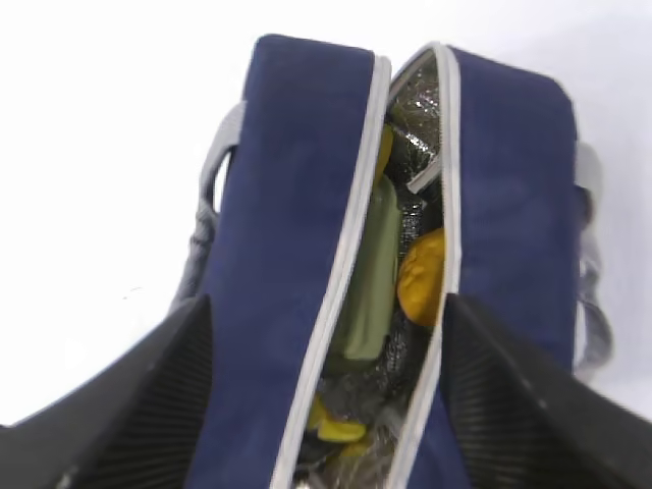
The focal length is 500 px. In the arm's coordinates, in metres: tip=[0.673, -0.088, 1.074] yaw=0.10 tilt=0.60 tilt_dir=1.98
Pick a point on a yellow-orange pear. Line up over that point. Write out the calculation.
Yellow-orange pear: at (423, 278)
Spot straight below the gripper: (383, 308)
Gap right in the image ≈ 0.026 m
Gap up in the image ≈ 0.019 m
Image right, in the arm's axes = (cos(yaw), sin(yaw)) = (cos(0.10), sin(0.10)) = (0.995, 0.100)
Image up, in the arm's axes = (-sin(yaw), cos(yaw)) = (-0.100, 0.995)
Move = gap right · image right + gap up · image up = 0.026 · (0.995, 0.100) + 0.019 · (-0.100, 0.995) = (0.024, 0.022) m
Target = tip + move = (0.673, -0.088) + (0.024, 0.022) = (0.697, -0.066) m
Length of the move = √(0.024² + 0.022²) = 0.033 m
Already lined up (within 0.02 m)? 0.033 ≥ 0.02, so no
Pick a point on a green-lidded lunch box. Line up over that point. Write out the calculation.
Green-lidded lunch box: at (372, 276)
Spot straight below the gripper: (383, 308)
Gap right in the image ≈ -0.007 m
Gap up in the image ≈ 0.021 m
Image right, in the arm's axes = (cos(yaw), sin(yaw)) = (cos(0.10), sin(0.10)) = (0.995, 0.100)
Image up, in the arm's axes = (-sin(yaw), cos(yaw)) = (-0.100, 0.995)
Move = gap right · image right + gap up · image up = -0.007 · (0.995, 0.100) + 0.021 · (-0.100, 0.995) = (-0.009, 0.020) m
Target = tip + move = (0.673, -0.088) + (-0.009, 0.020) = (0.664, -0.068) m
Length of the move = √((-0.009)² + 0.020²) = 0.022 m
Already lined up (within 0.02 m)? 0.022 ≥ 0.02, so no
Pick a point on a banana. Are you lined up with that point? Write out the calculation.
Banana: at (341, 429)
Spot straight below the gripper: (383, 308)
Gap right in the image ≈ -0.023 m
Gap up in the image ≈ -0.066 m
Image right, in the arm's axes = (cos(yaw), sin(yaw)) = (cos(0.10), sin(0.10)) = (0.995, 0.100)
Image up, in the arm's axes = (-sin(yaw), cos(yaw)) = (-0.100, 0.995)
Move = gap right · image right + gap up · image up = -0.023 · (0.995, 0.100) + (-0.066) · (-0.100, 0.995) = (-0.016, -0.068) m
Target = tip + move = (0.673, -0.088) + (-0.016, -0.068) = (0.657, -0.156) m
Length of the move = √((-0.016)² + (-0.068)²) = 0.070 m
Lined up (within 0.02 m)? 0.070 ≥ 0.02, so no
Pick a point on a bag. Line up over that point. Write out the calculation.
Bag: at (290, 204)
Spot straight below the gripper: (383, 308)
Gap right in the image ≈ -0.028 m
Gap up in the image ≈ 0.046 m
Image right, in the arm's axes = (cos(yaw), sin(yaw)) = (cos(0.10), sin(0.10)) = (0.995, 0.100)
Image up, in the arm's axes = (-sin(yaw), cos(yaw)) = (-0.100, 0.995)
Move = gap right · image right + gap up · image up = -0.028 · (0.995, 0.100) + 0.046 · (-0.100, 0.995) = (-0.032, 0.043) m
Target = tip + move = (0.673, -0.088) + (-0.032, 0.043) = (0.641, -0.045) m
Length of the move = √((-0.032)² + 0.043²) = 0.054 m
Already lined up (within 0.02 m)? 0.054 ≥ 0.02, so no
